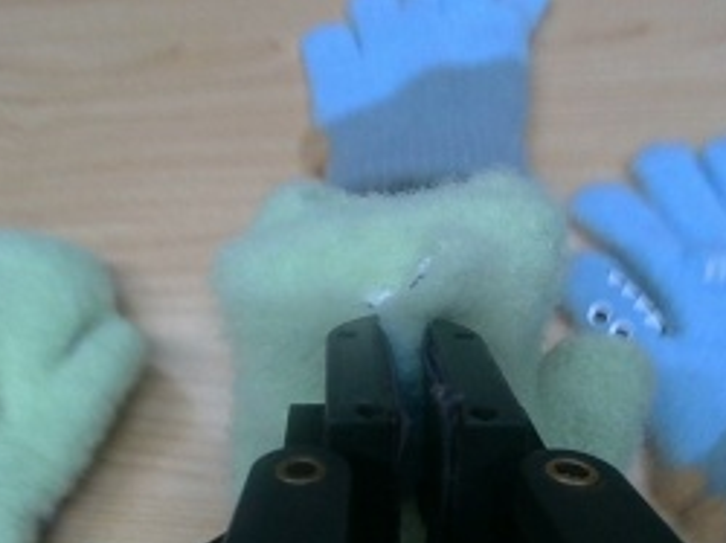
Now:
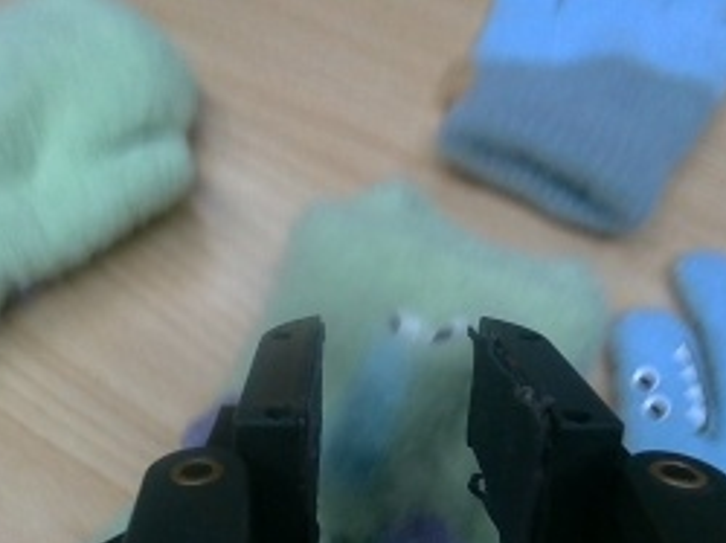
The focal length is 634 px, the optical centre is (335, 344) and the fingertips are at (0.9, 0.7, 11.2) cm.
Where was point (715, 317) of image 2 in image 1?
[623, 236]
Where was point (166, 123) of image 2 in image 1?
[98, 308]
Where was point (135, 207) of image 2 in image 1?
[111, 394]
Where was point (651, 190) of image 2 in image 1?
[518, 160]
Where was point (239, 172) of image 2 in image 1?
[176, 317]
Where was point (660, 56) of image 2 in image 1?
[464, 53]
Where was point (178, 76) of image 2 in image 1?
[87, 264]
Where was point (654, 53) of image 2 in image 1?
[458, 54]
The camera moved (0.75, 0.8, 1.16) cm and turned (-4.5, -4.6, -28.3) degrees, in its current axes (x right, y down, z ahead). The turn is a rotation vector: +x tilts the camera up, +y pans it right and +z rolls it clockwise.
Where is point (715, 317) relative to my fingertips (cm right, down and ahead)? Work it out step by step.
In image 1: (623, 236)
Lens distortion: small
Corrected for the turn = (623, 236) rotated by (4.5, 4.6, 28.3) degrees = (718, 351)
Disparity in y = 351 - 317 = 34 px
Pixels from centre = 351 - 344 = 7 px
Depth = (focal length × move down - pixels from centre × move ahead) / disparity = (634 × 0.8 - 7 × 1.16) / 34 = (507.2 - 8.12) / 34 = 499.08 / 34 = 14.7 cm
Right of the camera = (x - centre x) × depth / focal length = (715 - 335) × 14.7 / 634 = 8.8 cm
Down from the camera = (y - centre y) × depth / focal length = (317 - 344) × 14.7 / 634 = -0.6 cm
From the fingertips = (right, down, depth) - fingertips = (8.8, -0.6, 14.7) - (0.9, 0.7, 11.2) = (7.9, -1.3, 3.5) cm
Is that point where the fingertips would close? no
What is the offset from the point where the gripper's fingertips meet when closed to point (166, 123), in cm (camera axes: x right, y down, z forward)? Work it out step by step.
In image 1: (98, 308)
Lens distortion: small
Corrected for the turn = (98, 308) rotated by (4.5, 4.6, 28.3) degrees = (206, 166)
Disparity in y = 166 - 123 = 43 px
Pixels from centre = 166 - 344 = -178 px
Depth = (focal length × move down - pixels from centre × move ahead) / disparity = (634 × 0.8 - (-178) × 1.16) / 43 = (507.2 - (-206.48)) / 43 = 713.68 / 43 = 16.6 cm
Right of the camera = (x - centre x) × depth / focal length = (166 - 335) × 16.6 / 634 = -4.4 cm
Down from the camera = (y - centre y) × depth / focal length = (123 - 344) × 16.6 / 634 = -5.8 cm
From the fingertips = (right, down, depth) - fingertips = (-4.4, -5.8, 16.6) - (0.9, 0.7, 11.2) = (-5.3, -6.5, 5.4) cm
Is that point where the fingertips would close? no
